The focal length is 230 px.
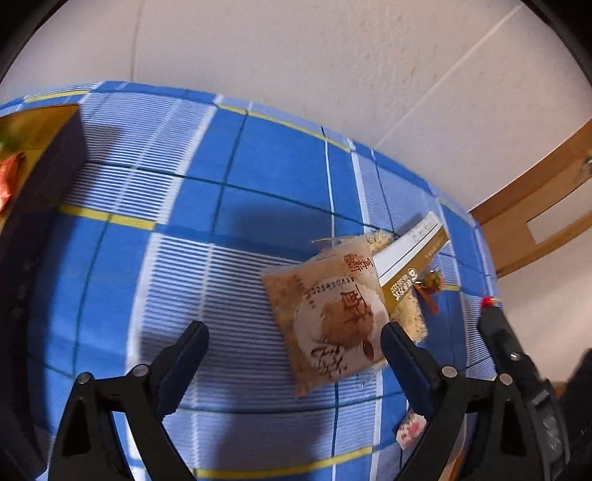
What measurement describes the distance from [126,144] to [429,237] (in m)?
0.300

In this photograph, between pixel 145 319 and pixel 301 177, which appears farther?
pixel 301 177

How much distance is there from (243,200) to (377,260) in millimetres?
109

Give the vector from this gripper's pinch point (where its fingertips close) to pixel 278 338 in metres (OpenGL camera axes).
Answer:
(-0.010, -0.016, -0.008)

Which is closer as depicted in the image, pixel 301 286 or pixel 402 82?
pixel 301 286

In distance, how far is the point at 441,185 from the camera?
388 mm

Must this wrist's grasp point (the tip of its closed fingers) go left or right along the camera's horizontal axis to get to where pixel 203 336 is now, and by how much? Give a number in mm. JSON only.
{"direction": "left", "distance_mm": 44}

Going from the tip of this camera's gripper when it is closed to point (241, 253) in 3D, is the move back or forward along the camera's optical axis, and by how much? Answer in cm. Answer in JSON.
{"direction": "forward", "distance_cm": 2.1}

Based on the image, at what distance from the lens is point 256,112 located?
0.706 ft

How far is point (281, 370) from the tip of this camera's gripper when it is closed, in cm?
3.7

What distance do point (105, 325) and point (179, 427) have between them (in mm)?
74

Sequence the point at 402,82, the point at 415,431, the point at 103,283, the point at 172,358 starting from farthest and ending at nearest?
1. the point at 402,82
2. the point at 415,431
3. the point at 103,283
4. the point at 172,358

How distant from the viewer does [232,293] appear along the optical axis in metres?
0.139

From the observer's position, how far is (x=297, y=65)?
205 millimetres

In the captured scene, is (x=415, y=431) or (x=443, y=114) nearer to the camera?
(x=415, y=431)

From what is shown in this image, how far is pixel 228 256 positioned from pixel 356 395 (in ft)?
0.450

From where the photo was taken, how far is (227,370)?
0.389 feet

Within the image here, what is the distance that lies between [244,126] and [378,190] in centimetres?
16.5

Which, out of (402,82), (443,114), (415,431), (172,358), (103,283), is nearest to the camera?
(172,358)

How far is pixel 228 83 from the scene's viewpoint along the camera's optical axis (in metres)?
0.222

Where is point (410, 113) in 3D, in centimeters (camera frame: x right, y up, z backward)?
(17.3, 21.5, -25.5)

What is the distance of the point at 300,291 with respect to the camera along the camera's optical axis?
0.137m

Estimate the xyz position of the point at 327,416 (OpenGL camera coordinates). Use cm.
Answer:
(2.3, -10.8, -12.8)

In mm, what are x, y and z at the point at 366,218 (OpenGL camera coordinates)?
(71, 39, -217)

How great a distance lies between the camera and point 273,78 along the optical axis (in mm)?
221

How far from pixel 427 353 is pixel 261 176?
17.4cm

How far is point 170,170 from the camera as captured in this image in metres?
0.151
